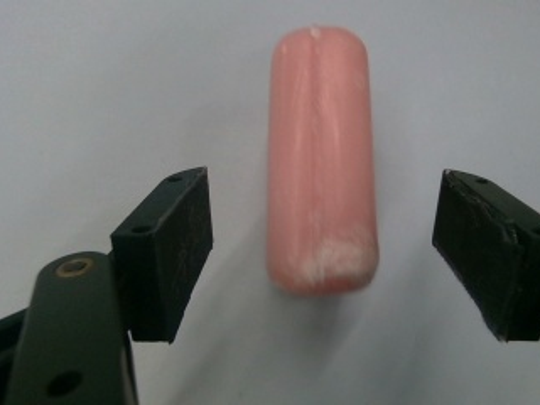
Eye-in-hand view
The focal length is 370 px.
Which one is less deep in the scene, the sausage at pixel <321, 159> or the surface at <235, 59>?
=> sausage at pixel <321, 159>
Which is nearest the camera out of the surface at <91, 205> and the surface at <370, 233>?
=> surface at <370, 233>
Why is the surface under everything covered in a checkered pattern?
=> The surface isn't checkered; it is plain and pale, with only soft shadows on it.
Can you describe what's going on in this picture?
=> A smooth, pink, rounded object lies on a plain pale surface. Two dark gripper jaws sit on either side of it, with a gap between each jaw and the object. Nothing else is on the surface.
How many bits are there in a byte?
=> Eight bits.
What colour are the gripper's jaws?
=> Black or very dark grey.
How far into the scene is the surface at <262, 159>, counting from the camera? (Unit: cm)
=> 15.4
